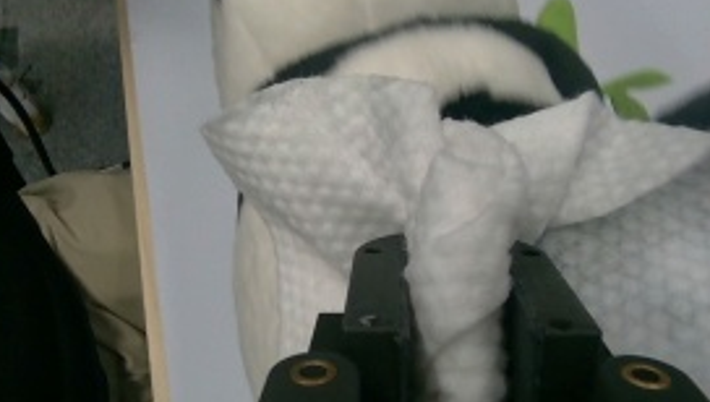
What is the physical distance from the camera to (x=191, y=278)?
26.7 cm

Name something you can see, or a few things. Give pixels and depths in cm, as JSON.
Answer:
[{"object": "wipe", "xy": [565, 202], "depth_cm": 11.1}]

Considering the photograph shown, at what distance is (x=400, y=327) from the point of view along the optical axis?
0.074 meters

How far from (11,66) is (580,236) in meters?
1.537

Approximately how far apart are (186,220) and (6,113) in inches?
44.26

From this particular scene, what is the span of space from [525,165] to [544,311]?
1.49 inches

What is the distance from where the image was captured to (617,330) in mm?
101

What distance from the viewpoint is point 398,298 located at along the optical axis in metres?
0.081

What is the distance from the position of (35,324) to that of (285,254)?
27.4cm

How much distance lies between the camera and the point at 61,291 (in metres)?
0.360

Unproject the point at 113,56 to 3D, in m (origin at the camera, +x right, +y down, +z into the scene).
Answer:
(-0.549, -0.329, 1.353)

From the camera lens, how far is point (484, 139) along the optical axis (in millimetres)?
105

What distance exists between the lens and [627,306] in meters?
0.102

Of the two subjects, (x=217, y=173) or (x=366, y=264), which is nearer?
(x=366, y=264)

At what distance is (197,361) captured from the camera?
24.3 cm

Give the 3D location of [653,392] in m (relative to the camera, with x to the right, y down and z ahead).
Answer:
(0.034, 0.022, 0.061)

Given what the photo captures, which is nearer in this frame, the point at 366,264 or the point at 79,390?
the point at 366,264

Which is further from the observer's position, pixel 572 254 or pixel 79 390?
pixel 79 390
